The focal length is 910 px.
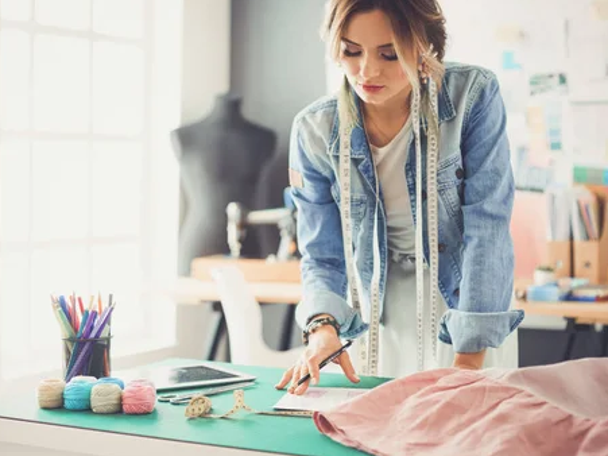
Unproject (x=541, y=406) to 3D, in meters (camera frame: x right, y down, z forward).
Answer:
(0.38, 0.28, 1.43)

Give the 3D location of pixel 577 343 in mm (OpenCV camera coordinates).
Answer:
(1346, 567, 4431)

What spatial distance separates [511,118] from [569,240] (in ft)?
2.44

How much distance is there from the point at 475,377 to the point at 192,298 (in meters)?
2.78

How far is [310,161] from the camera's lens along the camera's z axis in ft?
7.34

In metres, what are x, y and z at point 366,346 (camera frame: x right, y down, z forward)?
(0.16, 0.31, 2.38)

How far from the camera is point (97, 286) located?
4.41 meters

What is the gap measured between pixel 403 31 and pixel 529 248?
9.02 ft

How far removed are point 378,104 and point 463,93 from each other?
0.20m

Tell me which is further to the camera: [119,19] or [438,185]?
[119,19]

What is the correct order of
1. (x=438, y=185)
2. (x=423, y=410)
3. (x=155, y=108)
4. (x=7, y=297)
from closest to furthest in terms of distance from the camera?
1. (x=423, y=410)
2. (x=438, y=185)
3. (x=7, y=297)
4. (x=155, y=108)

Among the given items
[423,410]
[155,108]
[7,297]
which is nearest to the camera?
[423,410]

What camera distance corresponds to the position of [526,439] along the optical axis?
135 centimetres

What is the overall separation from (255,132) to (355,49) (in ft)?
10.0

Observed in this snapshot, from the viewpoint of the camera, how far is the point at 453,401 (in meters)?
1.51

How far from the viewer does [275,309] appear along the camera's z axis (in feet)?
16.8

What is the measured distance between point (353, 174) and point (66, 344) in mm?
779

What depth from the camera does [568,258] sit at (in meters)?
4.13

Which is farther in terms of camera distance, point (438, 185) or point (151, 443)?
point (438, 185)

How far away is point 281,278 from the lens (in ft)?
14.4

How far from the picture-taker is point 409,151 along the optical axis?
7.23ft

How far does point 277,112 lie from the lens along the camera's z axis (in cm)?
508

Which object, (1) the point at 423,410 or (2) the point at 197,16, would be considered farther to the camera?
(2) the point at 197,16
